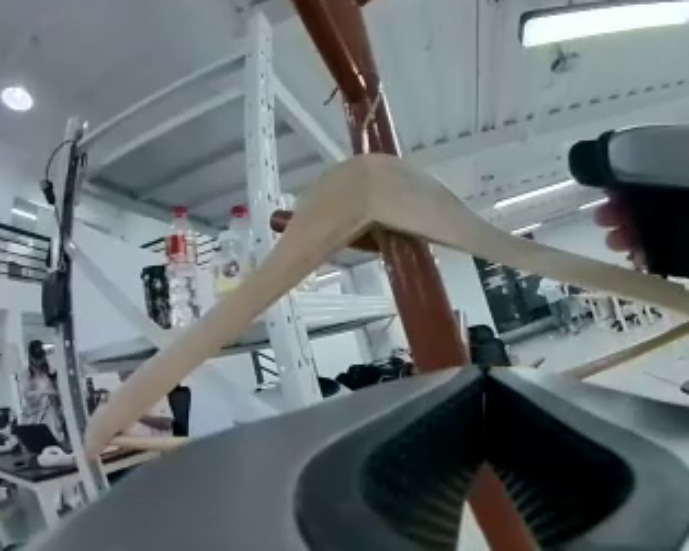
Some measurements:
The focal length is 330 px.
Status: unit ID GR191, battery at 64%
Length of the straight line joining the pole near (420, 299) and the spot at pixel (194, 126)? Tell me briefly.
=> My estimate is 72 centimeters.
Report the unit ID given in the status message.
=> The unit ID is GR191.
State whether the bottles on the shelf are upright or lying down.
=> The bottles on the shelf are standing upright.
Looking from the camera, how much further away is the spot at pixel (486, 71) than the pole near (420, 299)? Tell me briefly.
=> Around 183 centimeters deeper.
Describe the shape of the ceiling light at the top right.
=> Long and rectangular
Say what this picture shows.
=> A wooden hanger is seen up close by a reddish-brown pole, with a dark gripper in front and metal shelves holding bottles in a bright, white workspace behind.
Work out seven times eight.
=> Fifty-six
